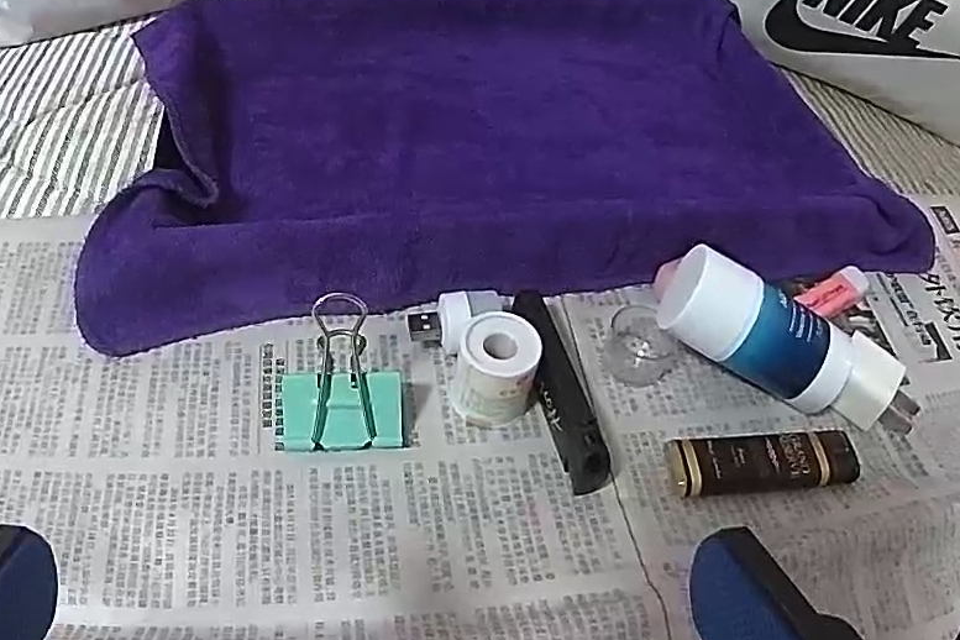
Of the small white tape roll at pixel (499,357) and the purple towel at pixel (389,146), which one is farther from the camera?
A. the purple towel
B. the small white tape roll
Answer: A
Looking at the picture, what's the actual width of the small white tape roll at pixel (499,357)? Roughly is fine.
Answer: 3 cm
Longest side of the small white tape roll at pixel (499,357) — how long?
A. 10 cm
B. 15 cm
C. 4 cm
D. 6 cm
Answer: C
